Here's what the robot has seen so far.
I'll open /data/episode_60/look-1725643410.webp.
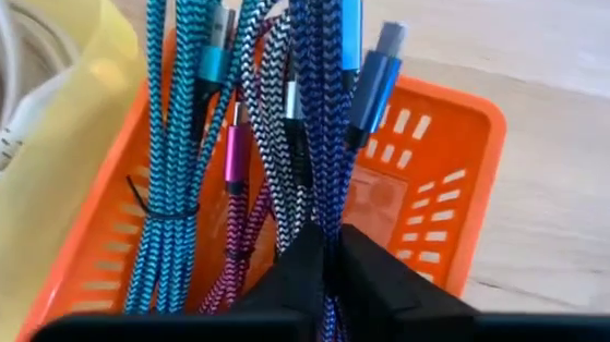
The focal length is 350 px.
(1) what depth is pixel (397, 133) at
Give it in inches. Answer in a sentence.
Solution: The distance from the camera to pixel (397, 133) is 5.0 in.
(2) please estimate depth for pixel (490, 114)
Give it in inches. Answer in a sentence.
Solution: The estimated depth of pixel (490, 114) from the camera is 3.8 in.
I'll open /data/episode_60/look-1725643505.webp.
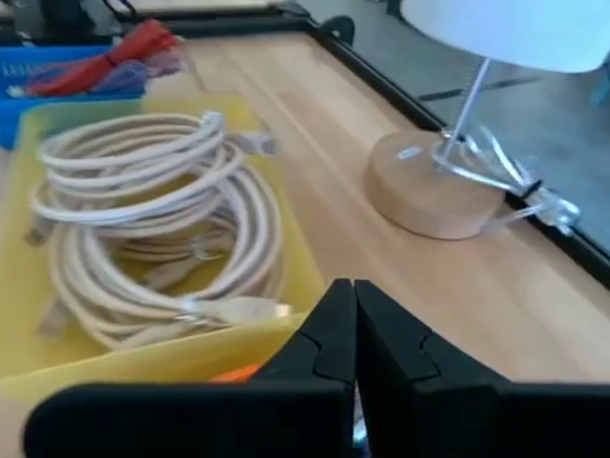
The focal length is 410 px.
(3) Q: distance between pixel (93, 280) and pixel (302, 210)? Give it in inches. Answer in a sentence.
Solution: Measured in 3D, the distance from pixel (93, 280) to pixel (302, 210) is 7.8 in.
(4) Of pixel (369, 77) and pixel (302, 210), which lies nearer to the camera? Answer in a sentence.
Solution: When pixel (369, 77) and pixel (302, 210) are compared by distance to the camera, the closer is pixel (302, 210).
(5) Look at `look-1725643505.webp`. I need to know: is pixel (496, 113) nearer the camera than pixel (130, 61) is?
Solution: no
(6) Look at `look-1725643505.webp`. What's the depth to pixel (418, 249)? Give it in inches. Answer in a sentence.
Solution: The depth at pixel (418, 249) is 14.9 in.
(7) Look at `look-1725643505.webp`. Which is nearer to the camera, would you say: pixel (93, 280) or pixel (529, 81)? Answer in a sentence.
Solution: For pixel (93, 280) versus pixel (529, 81), closer to the camera is pixel (93, 280).
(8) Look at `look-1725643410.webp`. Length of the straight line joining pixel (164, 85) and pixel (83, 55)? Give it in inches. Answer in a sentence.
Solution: The straight-line distance between pixel (164, 85) and pixel (83, 55) is 1.1 in.
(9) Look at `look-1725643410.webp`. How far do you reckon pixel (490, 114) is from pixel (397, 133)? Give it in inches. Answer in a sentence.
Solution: The real-world distance between pixel (490, 114) and pixel (397, 133) is approximately 1.3 in.
